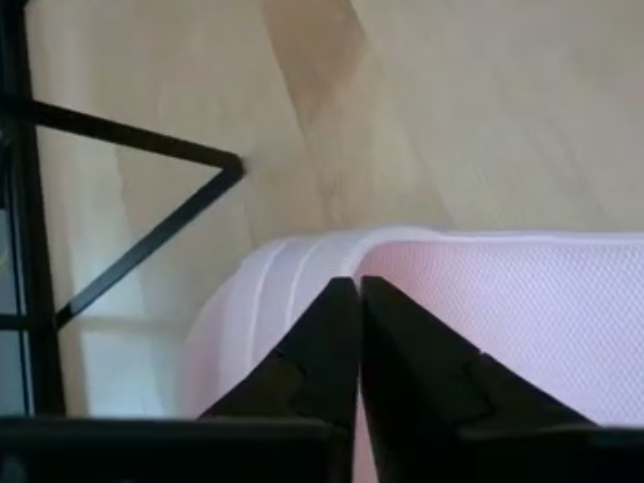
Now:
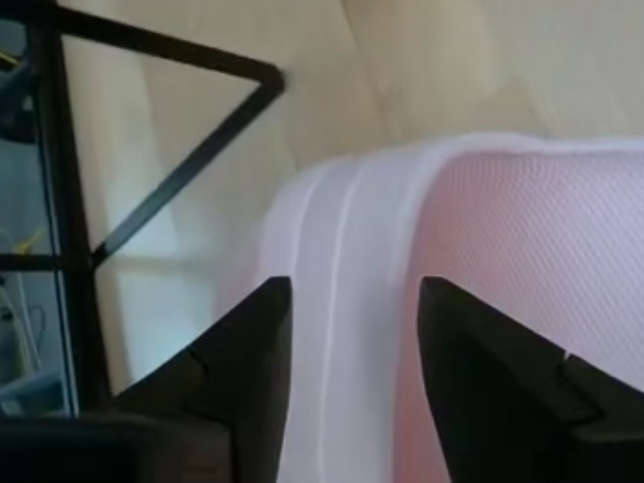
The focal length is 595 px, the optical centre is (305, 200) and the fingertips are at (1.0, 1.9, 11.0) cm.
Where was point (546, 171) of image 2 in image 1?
[446, 254]
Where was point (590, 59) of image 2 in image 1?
[481, 172]
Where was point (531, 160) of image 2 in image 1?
[436, 246]
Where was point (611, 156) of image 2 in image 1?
[493, 245]
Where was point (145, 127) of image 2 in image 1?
[114, 201]
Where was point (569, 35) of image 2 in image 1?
[467, 153]
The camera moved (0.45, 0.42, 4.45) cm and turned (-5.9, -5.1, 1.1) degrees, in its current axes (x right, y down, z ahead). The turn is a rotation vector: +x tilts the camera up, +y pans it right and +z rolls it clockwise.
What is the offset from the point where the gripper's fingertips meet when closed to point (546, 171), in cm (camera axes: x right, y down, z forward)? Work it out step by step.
In image 1: (446, 254)
Lens distortion: small
Without the rotation = (446, 254) rotated by (5.9, 5.1, -1.1) degrees = (503, 190)
Shift in x = 503 - 546 = -43 px
Pixels from centre = 503 - 305 = 198 px
Depth = (focal length * move right - pixels from centre * move ahead) / shift = (595 * 0.45 - 198 * 4.45) / (-43) = (267.75 - 881.1) / (-43) = -613.35 / (-43) = 14.3 cm
Right of the camera = (x - centre x) * depth / focal length = (546 - 305) * 14.3 / 595 = 5.8 cm
Down from the camera = (y - centre y) * depth / focal length = (171 - 200) * 14.3 / 595 = -0.7 cm
From the fingertips = (right, down, depth) - fingertips = (5.8, -0.7, 14.3) - (1.0, 1.9, 11.0) = (4.8, -2.6, 3.3) cm
If I closed now, would that point be between the fingertips? no
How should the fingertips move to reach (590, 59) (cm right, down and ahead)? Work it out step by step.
In image 1: (481, 172)
Lens distortion: small
Without the rotation = (481, 172) rotated by (5.9, 5.1, -1.1) degrees = (541, 104)
Shift in x = 541 - 590 = -49 px
Pixels from centre = 541 - 305 = 236 px
Depth = (focal length * move right - pixels from centre * move ahead) / shift = (595 * 0.45 - 236 * 4.45) / (-49) = (267.75 - 1050.2) / (-49) = -782.45 / (-49) = 16.0 cm
Right of the camera = (x - centre x) * depth / focal length = (590 - 305) * 16.0 / 595 = 7.7 cm
Down from the camera = (y - centre y) * depth / focal length = (59 - 200) * 16.0 / 595 = -3.8 cm
From the fingertips = (right, down, depth) - fingertips = (7.7, -3.8, 16.0) - (1.0, 1.9, 11.0) = (6.7, -5.7, 5.0) cm
If I closed now, would that point be between the fingertips? no
